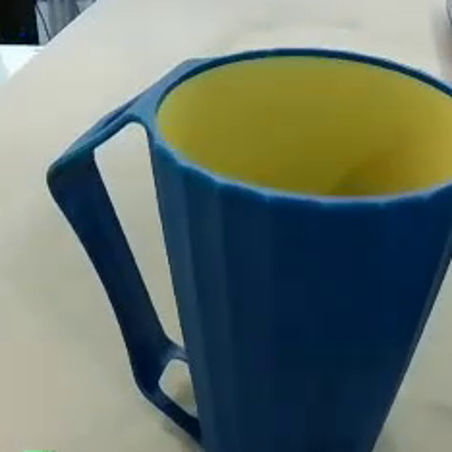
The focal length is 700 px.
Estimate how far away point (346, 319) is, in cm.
14.9
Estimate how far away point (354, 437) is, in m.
0.19
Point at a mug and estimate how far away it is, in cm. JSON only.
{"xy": [319, 172], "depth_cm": 20.3}
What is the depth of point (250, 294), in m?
0.15
